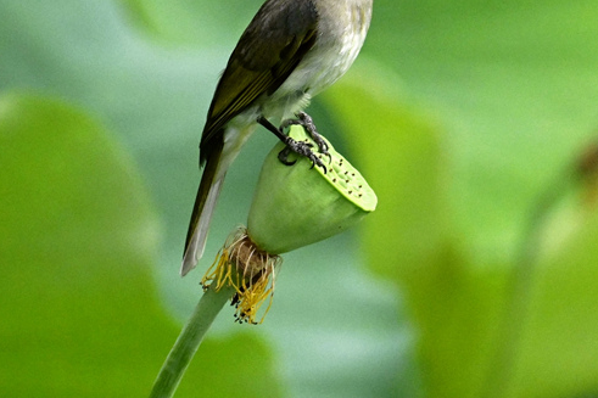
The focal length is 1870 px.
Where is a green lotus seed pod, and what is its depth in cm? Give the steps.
Pixel: (306, 199)
Edge pixels: (247, 224), (362, 177)
Apparent span = sqrt((362 - 247)^2 + (224 - 177)^2) = 124 px
True span ≈ 5.4 cm
Depth = focal length * true span / apparent span = 1870 * 5.4 / 124 = 81.4 cm
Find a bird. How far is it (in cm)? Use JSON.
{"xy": [288, 57], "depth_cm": 83.4}
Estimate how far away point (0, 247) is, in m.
1.152
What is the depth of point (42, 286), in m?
1.179
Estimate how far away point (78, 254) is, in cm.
118.1
